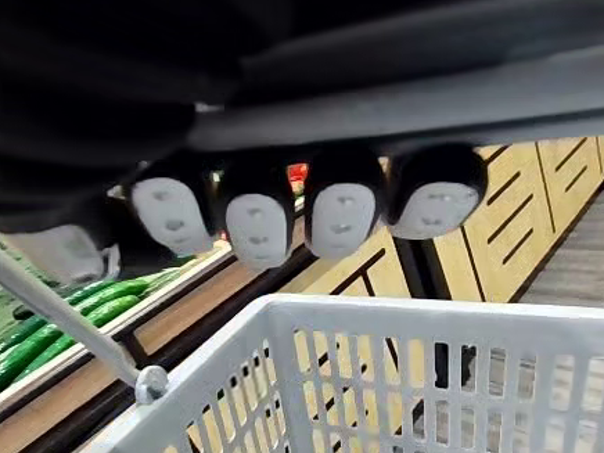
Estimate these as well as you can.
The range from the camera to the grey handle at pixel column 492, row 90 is 0.067 metres.
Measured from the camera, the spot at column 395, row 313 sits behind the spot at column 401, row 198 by 0.187 metres.
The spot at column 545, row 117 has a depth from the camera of 0.070 metres.
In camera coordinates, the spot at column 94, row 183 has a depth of 0.064 metres.
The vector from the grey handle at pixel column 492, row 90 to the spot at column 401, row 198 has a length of 0.026 metres.
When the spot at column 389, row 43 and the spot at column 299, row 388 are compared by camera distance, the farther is the spot at column 299, row 388.
